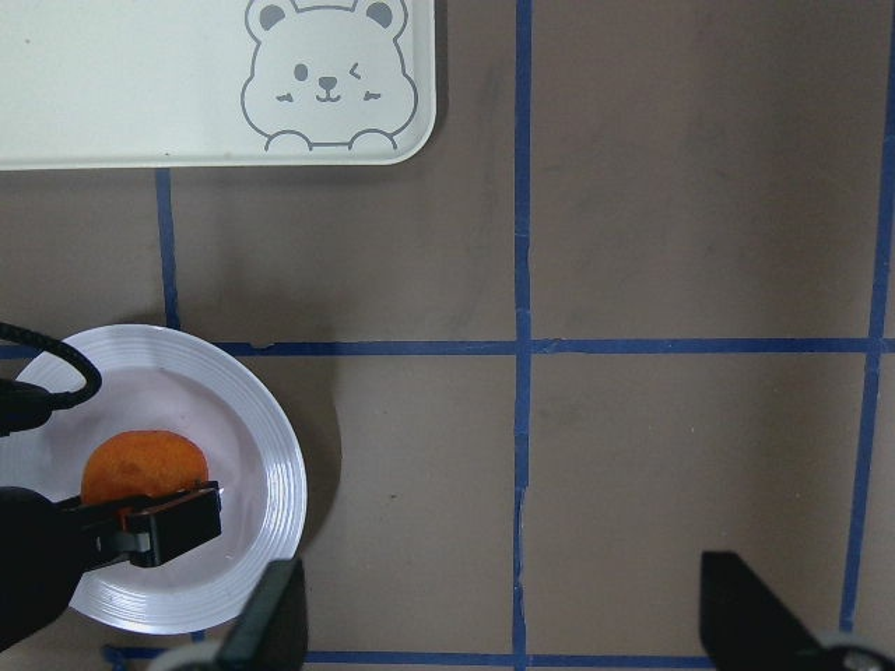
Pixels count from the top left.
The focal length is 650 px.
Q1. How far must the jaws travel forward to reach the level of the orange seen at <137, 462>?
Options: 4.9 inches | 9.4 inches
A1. 9.4 inches

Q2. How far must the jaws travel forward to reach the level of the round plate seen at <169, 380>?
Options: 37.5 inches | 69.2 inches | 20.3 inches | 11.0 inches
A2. 11.0 inches

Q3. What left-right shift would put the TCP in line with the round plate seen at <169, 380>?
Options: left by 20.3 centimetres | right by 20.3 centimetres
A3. left by 20.3 centimetres

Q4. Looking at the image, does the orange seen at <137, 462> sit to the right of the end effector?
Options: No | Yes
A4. No

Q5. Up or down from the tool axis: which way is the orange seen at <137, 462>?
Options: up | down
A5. down

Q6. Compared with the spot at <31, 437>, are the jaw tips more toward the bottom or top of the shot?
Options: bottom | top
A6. bottom

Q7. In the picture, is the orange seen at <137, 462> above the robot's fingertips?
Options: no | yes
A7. yes

